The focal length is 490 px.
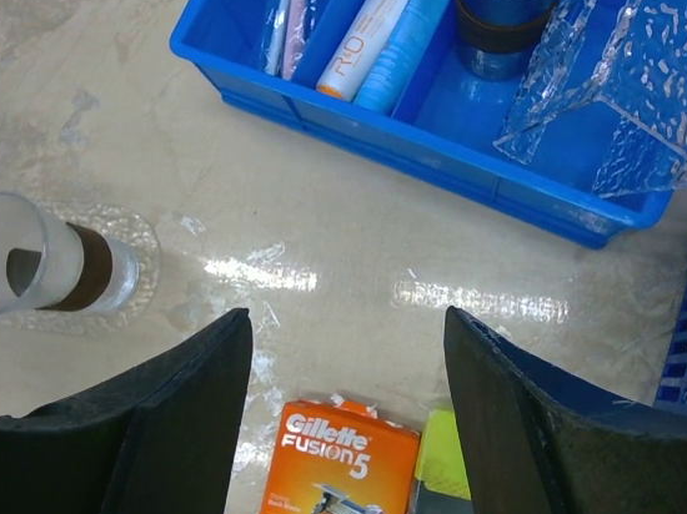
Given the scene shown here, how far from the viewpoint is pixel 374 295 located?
0.38 metres

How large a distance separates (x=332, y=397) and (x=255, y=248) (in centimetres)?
13.5

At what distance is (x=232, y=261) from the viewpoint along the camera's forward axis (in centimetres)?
40.8

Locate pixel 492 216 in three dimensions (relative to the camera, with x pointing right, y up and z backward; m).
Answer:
(0.114, 0.031, -0.372)

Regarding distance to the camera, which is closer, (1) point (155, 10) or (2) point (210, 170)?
(2) point (210, 170)

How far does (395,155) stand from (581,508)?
1.080 ft

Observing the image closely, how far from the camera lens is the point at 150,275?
0.42 meters

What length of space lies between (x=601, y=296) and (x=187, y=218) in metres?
0.33

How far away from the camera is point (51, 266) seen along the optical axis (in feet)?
1.09

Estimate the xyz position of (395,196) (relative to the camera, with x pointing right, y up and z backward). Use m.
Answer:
(0.041, 0.048, -0.390)

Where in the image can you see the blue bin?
[317, 116]

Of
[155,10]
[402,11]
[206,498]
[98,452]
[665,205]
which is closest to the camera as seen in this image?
[98,452]

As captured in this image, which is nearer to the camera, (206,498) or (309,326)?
(206,498)

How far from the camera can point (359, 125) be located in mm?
344

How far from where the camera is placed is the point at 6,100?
0.49 m

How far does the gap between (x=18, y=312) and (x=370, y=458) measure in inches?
13.34

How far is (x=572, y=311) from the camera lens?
348 millimetres

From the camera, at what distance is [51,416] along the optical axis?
0.07 metres
